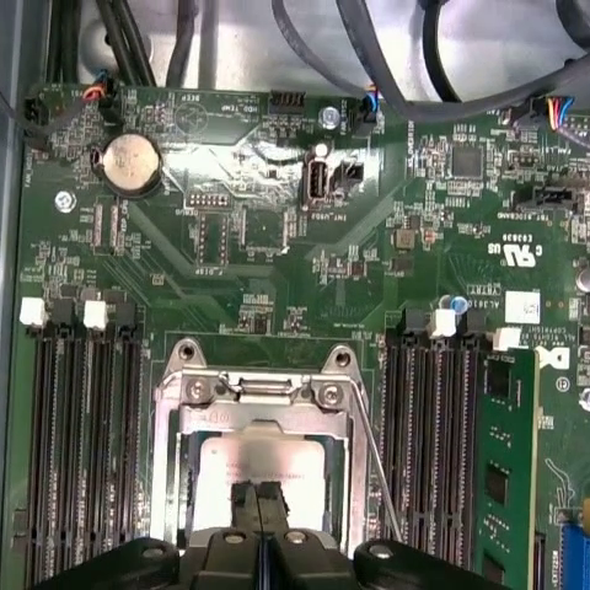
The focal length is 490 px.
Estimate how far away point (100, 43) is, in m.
0.192
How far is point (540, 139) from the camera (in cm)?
18.0
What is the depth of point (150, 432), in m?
0.171
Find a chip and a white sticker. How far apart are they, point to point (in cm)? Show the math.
Chip: at (467, 156), depth ≈ 17.8 cm
White sticker: at (521, 304), depth ≈ 17.7 cm
Gap across the image ≈ 5.8 cm
Depth gap = 17.8 - 17.7 = 0.1 cm
Distance = sqrt(gap across the image^2 + depth gap^2) = sqrt(5.8^2 + 0.1^2) = 5.8 cm
